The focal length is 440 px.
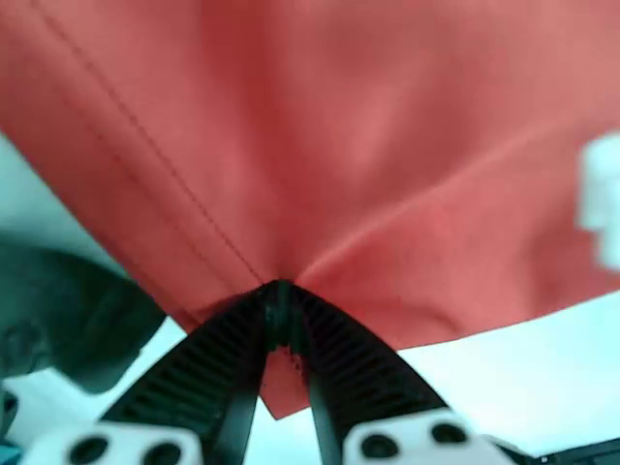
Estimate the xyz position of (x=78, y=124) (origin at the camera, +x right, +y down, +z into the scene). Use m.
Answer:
(-0.050, -0.023, 0.094)

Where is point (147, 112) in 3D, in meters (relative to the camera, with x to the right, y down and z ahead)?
(-0.035, -0.026, 0.096)

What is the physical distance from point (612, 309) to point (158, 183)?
0.503 ft

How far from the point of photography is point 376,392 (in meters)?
0.09

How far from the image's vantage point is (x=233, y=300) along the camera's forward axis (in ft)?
0.41

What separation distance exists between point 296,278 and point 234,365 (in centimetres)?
3.7

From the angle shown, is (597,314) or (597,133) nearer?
(597,133)

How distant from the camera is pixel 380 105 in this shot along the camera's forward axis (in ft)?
0.34

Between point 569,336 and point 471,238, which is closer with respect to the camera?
point 471,238

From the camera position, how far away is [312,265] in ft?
0.41

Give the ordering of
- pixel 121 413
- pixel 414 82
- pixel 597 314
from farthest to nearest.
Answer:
pixel 597 314 > pixel 414 82 > pixel 121 413

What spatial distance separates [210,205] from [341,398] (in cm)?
5.6

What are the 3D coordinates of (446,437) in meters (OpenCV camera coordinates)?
(0.024, 0.036, 0.078)

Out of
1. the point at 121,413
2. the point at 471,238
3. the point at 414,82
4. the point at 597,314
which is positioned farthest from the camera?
the point at 597,314

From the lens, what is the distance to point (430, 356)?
0.16 meters

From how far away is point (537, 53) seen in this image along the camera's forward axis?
0.10 metres

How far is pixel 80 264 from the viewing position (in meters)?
0.11

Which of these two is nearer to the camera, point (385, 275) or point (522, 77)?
point (522, 77)

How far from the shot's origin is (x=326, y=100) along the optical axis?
10.2 cm

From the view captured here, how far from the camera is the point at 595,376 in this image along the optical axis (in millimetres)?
179

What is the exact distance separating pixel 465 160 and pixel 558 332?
0.08m

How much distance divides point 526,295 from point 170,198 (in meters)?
0.11

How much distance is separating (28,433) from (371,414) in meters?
0.15
